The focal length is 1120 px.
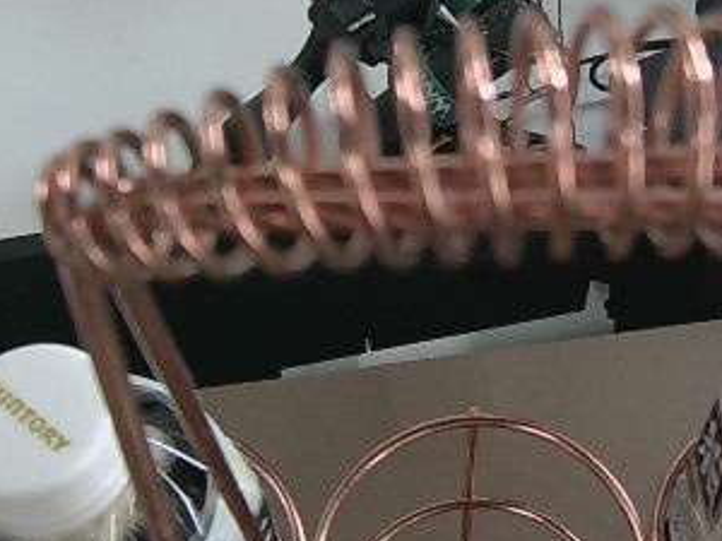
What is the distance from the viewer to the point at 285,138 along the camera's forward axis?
0.10 meters

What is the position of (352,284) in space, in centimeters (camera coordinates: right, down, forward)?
(-0.3, 0.6, 46.8)

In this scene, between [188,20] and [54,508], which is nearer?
[54,508]

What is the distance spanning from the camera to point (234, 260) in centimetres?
9.8

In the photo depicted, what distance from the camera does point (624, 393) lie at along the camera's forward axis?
1.407 feet

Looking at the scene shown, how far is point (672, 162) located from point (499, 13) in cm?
47.7

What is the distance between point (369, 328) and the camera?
19.41 inches

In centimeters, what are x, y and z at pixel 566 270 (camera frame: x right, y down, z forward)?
(9.1, 0.0, 49.1)

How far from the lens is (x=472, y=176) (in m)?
0.10

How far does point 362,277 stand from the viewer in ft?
1.53

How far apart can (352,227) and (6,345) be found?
396 mm

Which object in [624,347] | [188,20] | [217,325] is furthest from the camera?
[188,20]

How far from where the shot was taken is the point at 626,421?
0.42 metres

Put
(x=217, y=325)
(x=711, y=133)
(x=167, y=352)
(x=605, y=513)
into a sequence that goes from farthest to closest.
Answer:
(x=217, y=325)
(x=605, y=513)
(x=167, y=352)
(x=711, y=133)

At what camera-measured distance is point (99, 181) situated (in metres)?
0.10

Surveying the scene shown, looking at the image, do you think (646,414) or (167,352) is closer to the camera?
(167,352)

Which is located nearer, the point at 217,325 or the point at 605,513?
the point at 605,513

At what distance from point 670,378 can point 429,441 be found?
3.84 inches

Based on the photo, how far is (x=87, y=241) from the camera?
9.6cm

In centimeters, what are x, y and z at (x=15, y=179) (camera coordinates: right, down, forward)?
(-19.1, -5.1, 63.8)

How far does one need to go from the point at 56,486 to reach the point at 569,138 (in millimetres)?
131

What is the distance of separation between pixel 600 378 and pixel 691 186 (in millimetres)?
351

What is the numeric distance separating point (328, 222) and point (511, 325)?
42.6 cm
